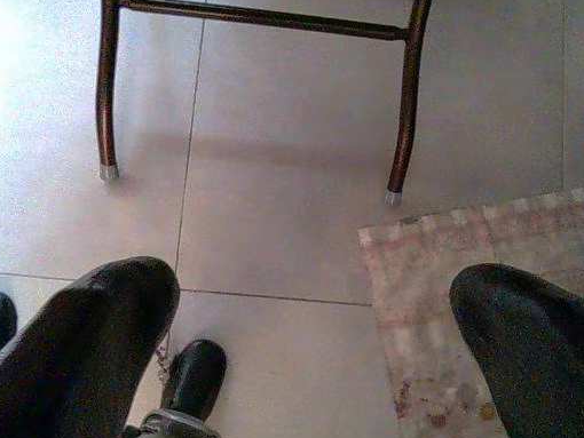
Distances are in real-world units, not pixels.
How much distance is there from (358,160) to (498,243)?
239 mm

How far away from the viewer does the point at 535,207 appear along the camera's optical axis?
698 millimetres

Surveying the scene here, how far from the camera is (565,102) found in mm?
731

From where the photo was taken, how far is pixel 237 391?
61.9 centimetres

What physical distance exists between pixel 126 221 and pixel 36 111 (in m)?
0.20

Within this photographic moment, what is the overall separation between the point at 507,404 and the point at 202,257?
573 mm

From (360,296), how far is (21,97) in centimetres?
55.7

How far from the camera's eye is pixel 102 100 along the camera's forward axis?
581 mm

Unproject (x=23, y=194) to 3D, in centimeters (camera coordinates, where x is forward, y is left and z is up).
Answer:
(62.0, 37.2, 3.3)

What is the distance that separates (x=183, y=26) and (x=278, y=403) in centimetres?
55.2

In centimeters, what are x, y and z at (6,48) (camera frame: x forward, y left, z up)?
(64.1, 40.8, 24.3)

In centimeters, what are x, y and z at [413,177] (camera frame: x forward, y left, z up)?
(67.8, -17.7, 5.9)

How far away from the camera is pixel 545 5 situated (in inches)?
29.33

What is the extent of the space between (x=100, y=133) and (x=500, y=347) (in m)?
0.60

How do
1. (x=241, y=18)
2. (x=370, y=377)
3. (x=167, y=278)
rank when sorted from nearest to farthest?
(x=167, y=278), (x=241, y=18), (x=370, y=377)

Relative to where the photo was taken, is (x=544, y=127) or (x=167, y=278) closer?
(x=167, y=278)

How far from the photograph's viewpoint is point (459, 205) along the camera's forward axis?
0.69 m

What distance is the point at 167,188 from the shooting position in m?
0.64

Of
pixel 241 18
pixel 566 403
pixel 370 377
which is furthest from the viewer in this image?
pixel 370 377

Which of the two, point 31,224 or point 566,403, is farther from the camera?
point 31,224

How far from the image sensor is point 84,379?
6.2cm

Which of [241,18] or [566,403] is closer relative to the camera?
[566,403]

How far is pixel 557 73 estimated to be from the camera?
736 mm
